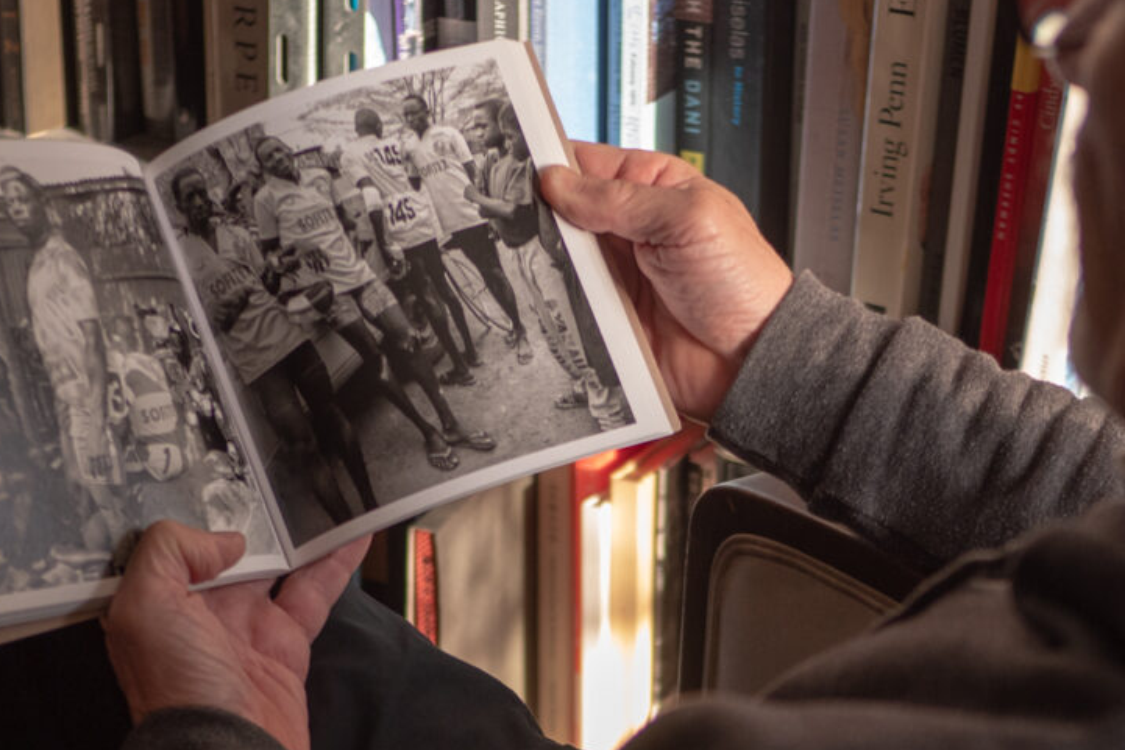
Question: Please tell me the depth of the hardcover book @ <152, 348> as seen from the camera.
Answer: About 113.5 centimeters.

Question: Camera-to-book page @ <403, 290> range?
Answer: About 117.6 centimeters.

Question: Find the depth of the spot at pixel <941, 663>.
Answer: About 76.8 centimeters.

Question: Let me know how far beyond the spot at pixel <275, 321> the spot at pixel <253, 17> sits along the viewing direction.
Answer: About 21.6 centimeters.

